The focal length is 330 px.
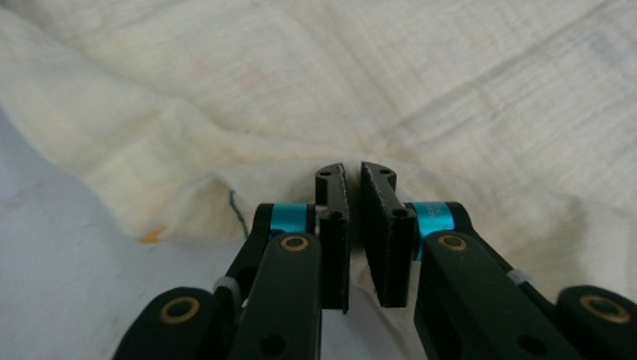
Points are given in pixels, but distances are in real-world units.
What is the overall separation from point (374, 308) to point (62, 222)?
0.394ft

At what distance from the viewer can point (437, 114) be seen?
0.428 feet

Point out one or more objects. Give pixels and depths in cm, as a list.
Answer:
- cloth (376, 83): 13.6 cm
- small orange stain (152, 234): 10.1 cm

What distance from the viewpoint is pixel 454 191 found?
0.398 feet

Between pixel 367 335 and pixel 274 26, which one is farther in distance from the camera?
pixel 274 26

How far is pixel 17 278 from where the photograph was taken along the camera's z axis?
11.8 centimetres

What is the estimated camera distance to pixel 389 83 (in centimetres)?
13.6

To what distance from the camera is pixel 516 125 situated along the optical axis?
0.128 m

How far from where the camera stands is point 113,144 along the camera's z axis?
109mm

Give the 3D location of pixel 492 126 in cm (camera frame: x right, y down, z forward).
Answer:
(6.9, -2.1, 12.8)

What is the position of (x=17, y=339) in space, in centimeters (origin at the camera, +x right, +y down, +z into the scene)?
(-10.4, 5.5, 11.2)

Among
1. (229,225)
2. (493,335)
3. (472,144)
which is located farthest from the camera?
(472,144)

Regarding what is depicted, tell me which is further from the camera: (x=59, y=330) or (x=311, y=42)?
(x=311, y=42)

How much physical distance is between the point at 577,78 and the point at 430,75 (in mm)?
60

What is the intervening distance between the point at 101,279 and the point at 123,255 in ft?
0.036

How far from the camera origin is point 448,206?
85 mm

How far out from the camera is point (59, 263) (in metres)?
0.119

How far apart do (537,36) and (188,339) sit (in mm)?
169
